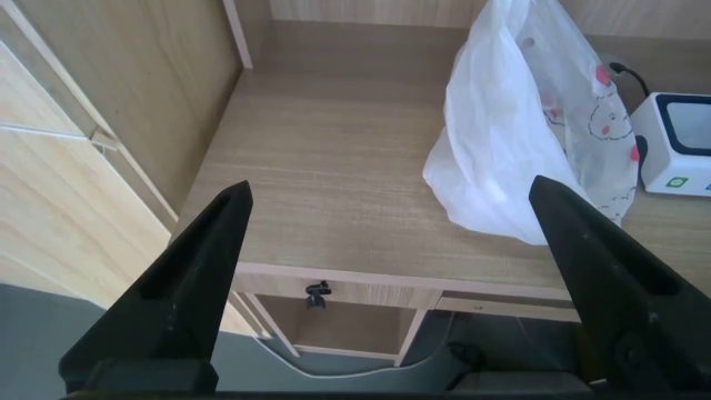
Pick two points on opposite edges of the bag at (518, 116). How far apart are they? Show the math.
True size ≈ 21.9 cm
Edge pixels: (446, 98), (636, 145)
Size in pixels = √((636 - 446)² + (145 - 98)²) = 196 px
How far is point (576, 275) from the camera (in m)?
0.10
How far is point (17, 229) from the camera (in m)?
0.58
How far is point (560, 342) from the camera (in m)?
0.98
